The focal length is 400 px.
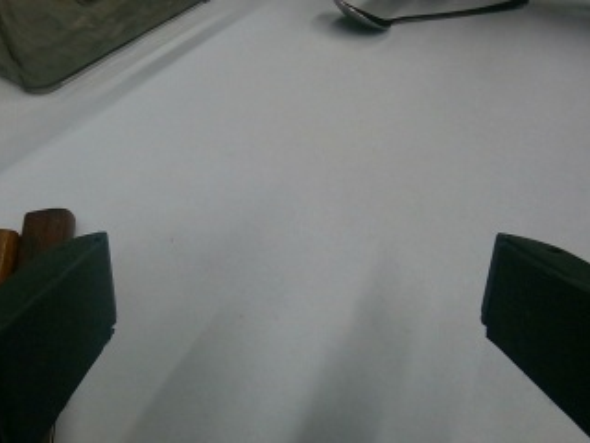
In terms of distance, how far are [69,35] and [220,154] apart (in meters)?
0.093

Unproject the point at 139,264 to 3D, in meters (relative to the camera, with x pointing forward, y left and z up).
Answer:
(0.138, 0.055, -0.015)

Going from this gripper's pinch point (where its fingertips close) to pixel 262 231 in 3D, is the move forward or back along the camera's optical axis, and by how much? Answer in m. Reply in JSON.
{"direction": "forward", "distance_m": 0.042}

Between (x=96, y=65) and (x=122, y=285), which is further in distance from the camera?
(x=96, y=65)

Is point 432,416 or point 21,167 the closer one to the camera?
point 432,416

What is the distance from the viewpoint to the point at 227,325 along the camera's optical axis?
0.427 ft

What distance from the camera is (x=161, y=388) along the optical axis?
0.115 metres

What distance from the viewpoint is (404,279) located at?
153 millimetres

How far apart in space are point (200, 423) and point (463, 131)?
0.188m

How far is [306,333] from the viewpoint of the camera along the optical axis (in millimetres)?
134

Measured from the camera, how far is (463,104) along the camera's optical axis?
0.769 feet

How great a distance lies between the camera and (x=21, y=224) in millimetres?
140

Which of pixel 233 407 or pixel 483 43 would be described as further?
pixel 483 43

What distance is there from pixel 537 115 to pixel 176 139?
20.2 centimetres

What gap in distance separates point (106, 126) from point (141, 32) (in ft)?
0.255

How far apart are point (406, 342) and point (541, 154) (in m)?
0.140

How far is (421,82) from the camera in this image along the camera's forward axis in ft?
0.794

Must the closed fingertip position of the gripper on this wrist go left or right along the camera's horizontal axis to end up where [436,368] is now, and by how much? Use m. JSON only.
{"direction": "right", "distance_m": 0.046}

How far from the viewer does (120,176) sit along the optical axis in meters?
0.161

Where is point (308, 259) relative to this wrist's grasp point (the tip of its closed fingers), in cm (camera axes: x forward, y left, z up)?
(3.8, -0.5, -0.7)

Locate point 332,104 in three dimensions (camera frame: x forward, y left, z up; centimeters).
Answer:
(21.5, -1.9, 6.2)

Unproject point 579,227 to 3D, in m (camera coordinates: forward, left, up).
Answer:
(0.186, -0.125, -0.003)

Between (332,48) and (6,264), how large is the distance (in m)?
0.213

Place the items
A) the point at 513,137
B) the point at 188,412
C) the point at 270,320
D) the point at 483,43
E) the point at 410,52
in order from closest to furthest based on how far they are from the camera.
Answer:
the point at 188,412, the point at 270,320, the point at 513,137, the point at 410,52, the point at 483,43

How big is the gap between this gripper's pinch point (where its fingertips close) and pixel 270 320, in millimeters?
34

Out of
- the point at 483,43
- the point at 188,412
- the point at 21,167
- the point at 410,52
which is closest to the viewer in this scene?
the point at 188,412

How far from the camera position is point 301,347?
13.0cm
